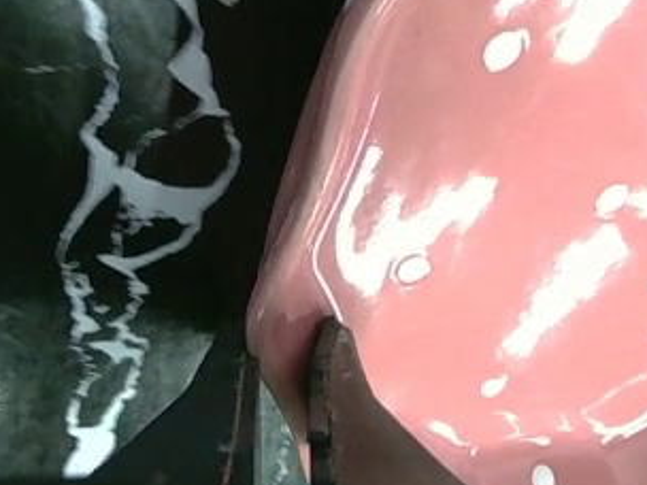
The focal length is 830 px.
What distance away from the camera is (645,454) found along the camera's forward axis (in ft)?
0.72

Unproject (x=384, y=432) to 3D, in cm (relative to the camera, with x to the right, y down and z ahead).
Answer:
(0.7, 2.1, 9.3)

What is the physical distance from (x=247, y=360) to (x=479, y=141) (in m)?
0.06

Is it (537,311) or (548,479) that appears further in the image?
(548,479)

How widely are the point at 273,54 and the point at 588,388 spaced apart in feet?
0.40

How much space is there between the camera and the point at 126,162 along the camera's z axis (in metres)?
0.12

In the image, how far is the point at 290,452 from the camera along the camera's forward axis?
7.12 inches

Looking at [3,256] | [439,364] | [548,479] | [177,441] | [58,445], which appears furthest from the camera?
[548,479]

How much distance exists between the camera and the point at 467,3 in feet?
0.41

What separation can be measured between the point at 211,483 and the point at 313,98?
2.33 inches

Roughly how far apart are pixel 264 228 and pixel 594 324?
85 millimetres

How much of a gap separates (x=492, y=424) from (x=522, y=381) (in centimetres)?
1.3

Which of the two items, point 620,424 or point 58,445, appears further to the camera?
point 620,424

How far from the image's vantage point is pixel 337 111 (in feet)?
0.39

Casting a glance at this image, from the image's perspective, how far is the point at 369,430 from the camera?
94 mm

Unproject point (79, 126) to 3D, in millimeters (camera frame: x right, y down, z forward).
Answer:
(-35, -17, 118)

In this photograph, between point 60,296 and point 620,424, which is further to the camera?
point 620,424

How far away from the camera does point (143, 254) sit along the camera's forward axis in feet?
0.44

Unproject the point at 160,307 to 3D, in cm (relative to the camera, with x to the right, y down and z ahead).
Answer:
(-2.8, 1.1, 14.3)

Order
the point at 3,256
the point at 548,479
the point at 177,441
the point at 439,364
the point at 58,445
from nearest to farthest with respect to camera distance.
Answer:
1. the point at 177,441
2. the point at 3,256
3. the point at 58,445
4. the point at 439,364
5. the point at 548,479

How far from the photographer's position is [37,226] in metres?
0.12

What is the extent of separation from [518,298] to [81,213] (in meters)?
0.09

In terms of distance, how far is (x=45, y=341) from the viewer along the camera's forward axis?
13.4 centimetres
